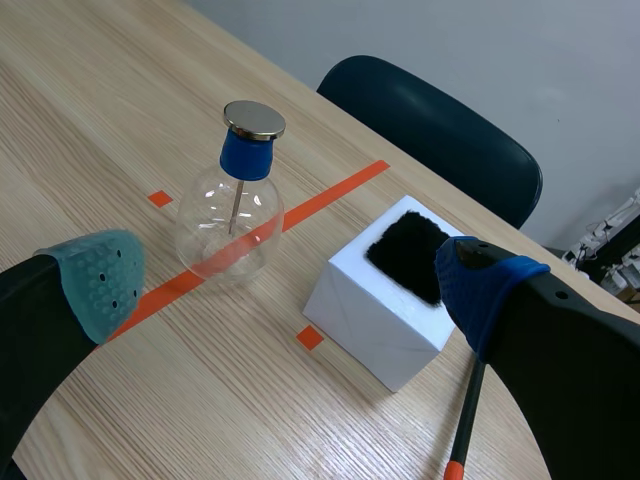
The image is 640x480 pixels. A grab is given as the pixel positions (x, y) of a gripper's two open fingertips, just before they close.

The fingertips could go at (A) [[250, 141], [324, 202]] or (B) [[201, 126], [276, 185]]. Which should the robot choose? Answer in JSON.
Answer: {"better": "B", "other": "finger_hits_object"}

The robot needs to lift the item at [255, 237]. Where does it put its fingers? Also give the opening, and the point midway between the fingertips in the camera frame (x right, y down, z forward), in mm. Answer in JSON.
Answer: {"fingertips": [[188, 136], [292, 182]], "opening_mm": 87, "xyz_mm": [-65, -60, 299]}

